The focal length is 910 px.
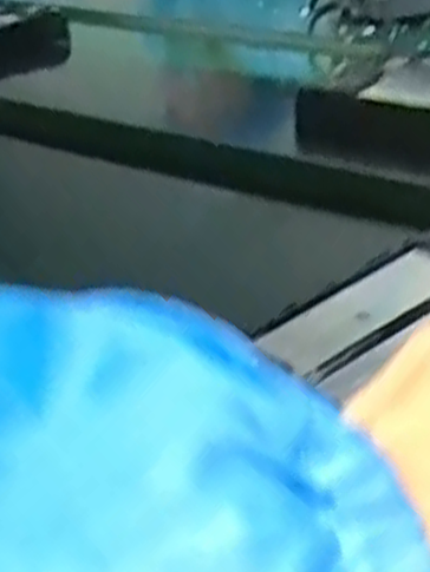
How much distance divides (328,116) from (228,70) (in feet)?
2.767

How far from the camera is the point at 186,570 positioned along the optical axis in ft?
0.446

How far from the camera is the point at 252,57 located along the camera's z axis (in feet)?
4.903

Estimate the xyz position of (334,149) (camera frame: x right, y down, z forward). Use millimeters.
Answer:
(93, -104, 733)

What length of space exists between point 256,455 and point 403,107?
58.6cm

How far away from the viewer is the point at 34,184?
82.4cm

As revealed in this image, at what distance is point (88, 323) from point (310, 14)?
94.9cm

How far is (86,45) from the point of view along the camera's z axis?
121.8cm

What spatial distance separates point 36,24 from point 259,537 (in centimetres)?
104.4

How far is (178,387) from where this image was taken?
157 millimetres

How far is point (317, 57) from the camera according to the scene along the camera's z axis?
3.530 ft

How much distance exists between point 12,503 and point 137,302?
0.051 m

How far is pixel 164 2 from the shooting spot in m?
1.454

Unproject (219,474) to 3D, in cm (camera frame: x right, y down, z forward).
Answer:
(0.1, 3.0, 14.3)

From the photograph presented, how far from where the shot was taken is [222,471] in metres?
0.143

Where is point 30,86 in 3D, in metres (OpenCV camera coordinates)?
(-0.222, -0.235, 1.138)

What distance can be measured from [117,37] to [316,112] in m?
0.667

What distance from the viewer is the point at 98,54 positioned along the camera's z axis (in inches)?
50.23
